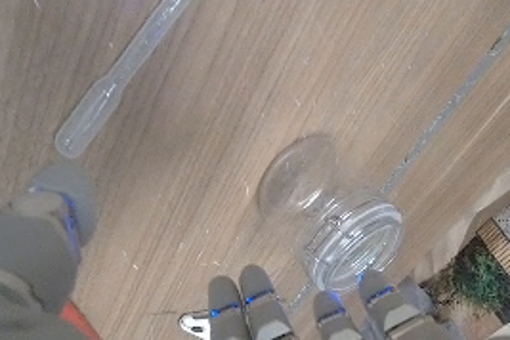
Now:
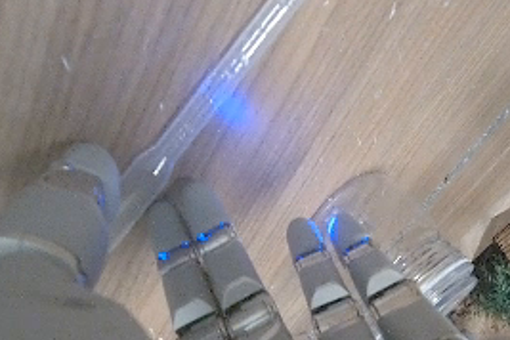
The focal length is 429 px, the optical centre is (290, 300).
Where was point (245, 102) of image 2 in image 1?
[181, 51]
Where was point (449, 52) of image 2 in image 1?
[372, 29]
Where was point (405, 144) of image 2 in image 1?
[349, 113]
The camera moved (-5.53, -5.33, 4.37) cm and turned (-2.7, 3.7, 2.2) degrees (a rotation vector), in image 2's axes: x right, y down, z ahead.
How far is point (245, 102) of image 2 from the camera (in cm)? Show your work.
Same point in image 1: (181, 51)
Lens distortion: small, but non-square pixels can throw off triangulation
Estimated depth ≈ 16.0 cm
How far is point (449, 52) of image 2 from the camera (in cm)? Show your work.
Same point in image 1: (372, 29)
Lens distortion: small, but non-square pixels can throw off triangulation
Estimated depth ≈ 22.4 cm
